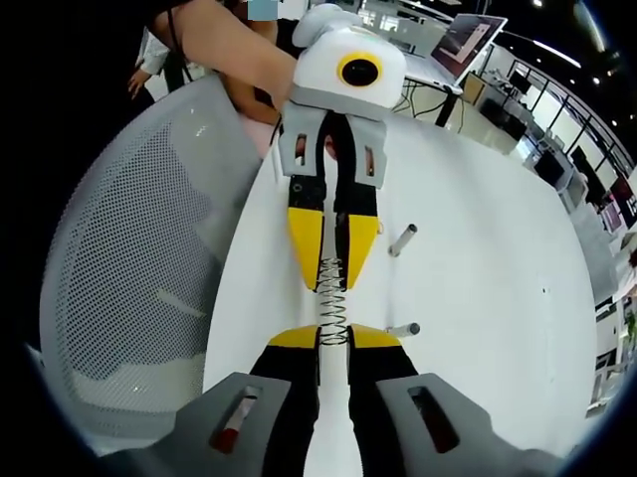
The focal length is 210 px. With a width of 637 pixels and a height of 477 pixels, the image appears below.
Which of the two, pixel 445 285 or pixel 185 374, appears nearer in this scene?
pixel 185 374

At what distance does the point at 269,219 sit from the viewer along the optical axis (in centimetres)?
26.6

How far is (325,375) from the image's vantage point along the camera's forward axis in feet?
0.585

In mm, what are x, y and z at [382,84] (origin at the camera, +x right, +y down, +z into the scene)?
(35, -97, 107)

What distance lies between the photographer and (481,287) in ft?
0.814

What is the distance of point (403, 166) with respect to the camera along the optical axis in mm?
361

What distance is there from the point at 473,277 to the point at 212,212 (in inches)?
14.79

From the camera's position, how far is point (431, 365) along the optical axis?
189 mm

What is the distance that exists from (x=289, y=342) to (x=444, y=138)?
0.591 meters

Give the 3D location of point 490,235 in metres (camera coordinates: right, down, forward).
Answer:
(0.300, -0.001, 0.306)

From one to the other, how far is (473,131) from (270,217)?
132.35 inches

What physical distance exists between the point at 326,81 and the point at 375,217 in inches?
3.74

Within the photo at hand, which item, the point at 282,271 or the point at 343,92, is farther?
the point at 282,271

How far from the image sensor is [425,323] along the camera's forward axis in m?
0.217

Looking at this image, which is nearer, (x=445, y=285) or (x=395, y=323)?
(x=395, y=323)

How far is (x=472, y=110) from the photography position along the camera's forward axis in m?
3.014

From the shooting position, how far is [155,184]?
16.0cm

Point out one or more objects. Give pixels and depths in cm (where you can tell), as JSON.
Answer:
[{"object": "grey mesh chair", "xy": [130, 268]}, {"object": "bare metal pin", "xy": [404, 240], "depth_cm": 22.8}, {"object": "small steel spring", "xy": [334, 294]}]
